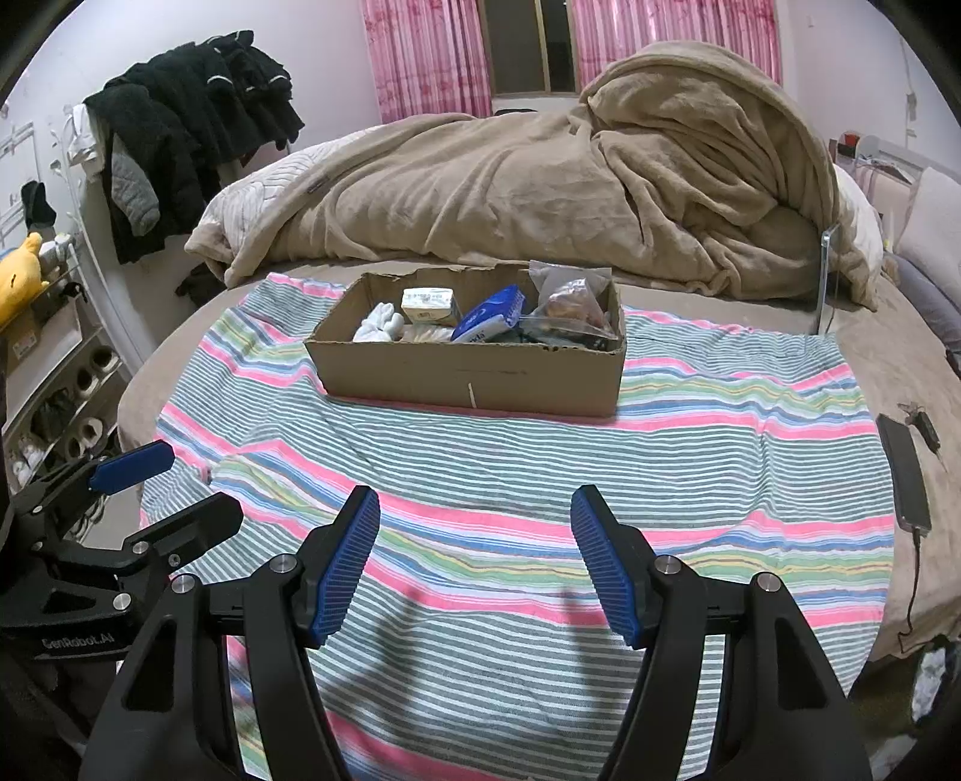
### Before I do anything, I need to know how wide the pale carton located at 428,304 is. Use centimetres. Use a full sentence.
Width-wise, the pale carton located at 428,304 comes in at 3.4 centimetres.

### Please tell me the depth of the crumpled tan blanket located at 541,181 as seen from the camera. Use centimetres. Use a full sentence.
The distance from the camera to the crumpled tan blanket located at 541,181 is 46.7 centimetres.

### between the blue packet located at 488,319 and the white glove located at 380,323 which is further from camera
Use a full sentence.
As for the blue packet located at 488,319 and the white glove located at 380,323, the farther away is the white glove.

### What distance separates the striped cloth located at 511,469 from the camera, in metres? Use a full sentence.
The camera is separated from the striped cloth located at 511,469 by 0.245 metres.

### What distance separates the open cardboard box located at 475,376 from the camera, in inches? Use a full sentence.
The distance from the camera to the open cardboard box located at 475,376 is 10.6 inches.

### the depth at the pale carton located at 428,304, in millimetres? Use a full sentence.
The distance from the camera to the pale carton located at 428,304 is 315 millimetres.

